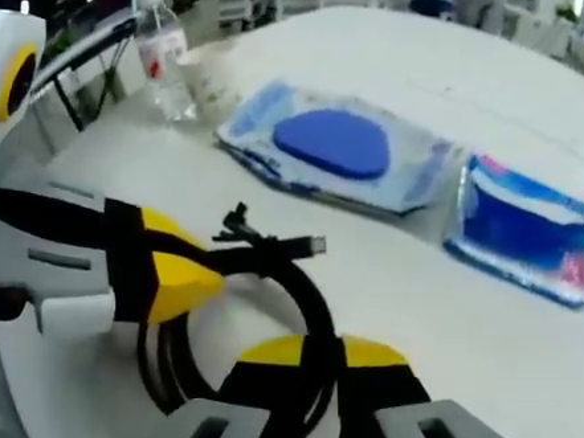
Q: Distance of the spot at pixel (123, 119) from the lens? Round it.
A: around 38 cm
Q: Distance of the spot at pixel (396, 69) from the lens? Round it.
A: around 36 cm
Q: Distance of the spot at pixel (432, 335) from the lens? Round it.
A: around 14 cm
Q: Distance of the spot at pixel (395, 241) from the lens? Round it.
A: around 18 cm
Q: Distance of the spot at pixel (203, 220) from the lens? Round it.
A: around 22 cm
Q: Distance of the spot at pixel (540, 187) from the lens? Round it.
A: around 18 cm
